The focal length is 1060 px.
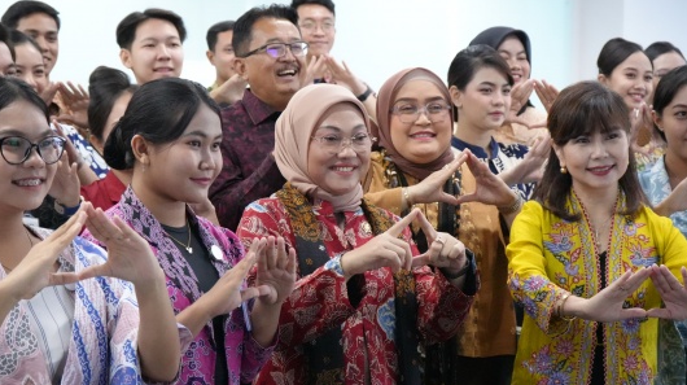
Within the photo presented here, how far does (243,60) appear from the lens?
140 inches

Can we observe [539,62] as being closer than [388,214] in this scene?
No

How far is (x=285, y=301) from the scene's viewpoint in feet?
7.94

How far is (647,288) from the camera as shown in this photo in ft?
9.40

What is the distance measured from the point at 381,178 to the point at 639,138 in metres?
1.77

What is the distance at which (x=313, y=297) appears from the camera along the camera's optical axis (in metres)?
2.38

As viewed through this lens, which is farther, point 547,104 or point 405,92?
point 547,104

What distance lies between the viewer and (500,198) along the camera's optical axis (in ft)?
9.90

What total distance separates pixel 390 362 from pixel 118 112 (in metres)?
1.23

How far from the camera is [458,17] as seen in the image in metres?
6.84

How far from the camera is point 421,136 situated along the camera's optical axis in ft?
10.1

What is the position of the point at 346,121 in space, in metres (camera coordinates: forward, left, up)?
(2.65, -0.01, 0.18)

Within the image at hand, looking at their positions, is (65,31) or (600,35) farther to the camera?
(600,35)

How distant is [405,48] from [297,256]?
14.0 ft

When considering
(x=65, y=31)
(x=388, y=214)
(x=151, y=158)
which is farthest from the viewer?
(x=65, y=31)

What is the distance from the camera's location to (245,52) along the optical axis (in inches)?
139

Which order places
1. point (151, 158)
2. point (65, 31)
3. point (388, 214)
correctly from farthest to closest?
1. point (65, 31)
2. point (388, 214)
3. point (151, 158)

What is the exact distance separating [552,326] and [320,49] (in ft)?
6.96

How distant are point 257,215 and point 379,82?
161 inches

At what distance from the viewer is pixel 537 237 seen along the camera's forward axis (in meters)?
2.85

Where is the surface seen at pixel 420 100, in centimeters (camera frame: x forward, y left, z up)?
(308, -22, 27)

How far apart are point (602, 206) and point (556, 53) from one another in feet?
14.8

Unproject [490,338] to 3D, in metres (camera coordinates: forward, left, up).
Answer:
(3.10, -0.43, -0.43)
